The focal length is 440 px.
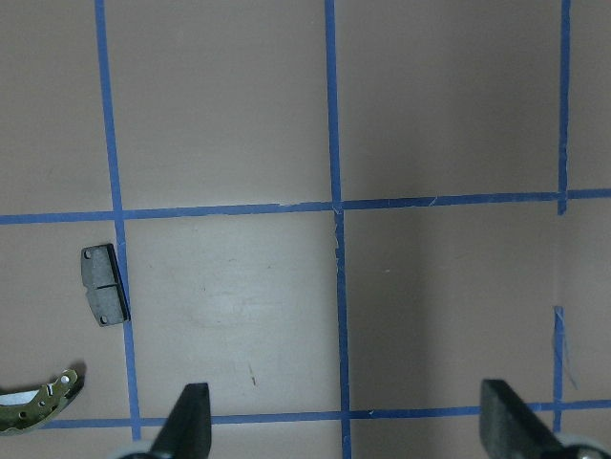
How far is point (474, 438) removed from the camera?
19.95 inches

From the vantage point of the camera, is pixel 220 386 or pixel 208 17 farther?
pixel 220 386

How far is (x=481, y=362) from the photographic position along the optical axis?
49.7 cm

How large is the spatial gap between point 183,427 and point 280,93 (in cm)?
40.3

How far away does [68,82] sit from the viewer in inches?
18.47

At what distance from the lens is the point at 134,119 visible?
1.551 feet

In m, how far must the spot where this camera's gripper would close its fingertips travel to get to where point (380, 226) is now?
0.34

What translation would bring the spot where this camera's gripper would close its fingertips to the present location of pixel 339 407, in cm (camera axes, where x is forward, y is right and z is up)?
(34.5, 2.3, -14.4)

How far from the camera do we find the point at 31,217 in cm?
48.5

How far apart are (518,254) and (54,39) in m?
0.55

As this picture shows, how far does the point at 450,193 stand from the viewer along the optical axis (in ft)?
1.57

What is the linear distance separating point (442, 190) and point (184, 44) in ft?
1.03

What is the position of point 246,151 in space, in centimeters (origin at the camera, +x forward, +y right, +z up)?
(47.5, -6.6, 8.6)

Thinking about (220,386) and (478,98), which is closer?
(478,98)

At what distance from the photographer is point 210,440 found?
0.486ft

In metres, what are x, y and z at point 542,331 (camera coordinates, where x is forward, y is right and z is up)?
(0.493, 0.262, -0.111)

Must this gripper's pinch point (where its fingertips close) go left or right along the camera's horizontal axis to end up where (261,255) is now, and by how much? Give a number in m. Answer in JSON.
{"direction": "left", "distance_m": 0.064}

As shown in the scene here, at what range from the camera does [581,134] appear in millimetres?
470

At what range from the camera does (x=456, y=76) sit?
1.526ft

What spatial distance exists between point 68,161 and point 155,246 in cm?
13.0

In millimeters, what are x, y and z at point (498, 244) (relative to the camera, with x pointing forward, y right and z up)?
(483, 208, -14)

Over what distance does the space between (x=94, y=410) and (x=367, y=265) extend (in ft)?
1.16

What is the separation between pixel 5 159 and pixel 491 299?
1.814 ft

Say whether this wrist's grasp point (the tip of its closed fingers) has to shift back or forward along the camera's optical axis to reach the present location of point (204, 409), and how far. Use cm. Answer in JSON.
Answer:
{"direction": "back", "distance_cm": 2.2}
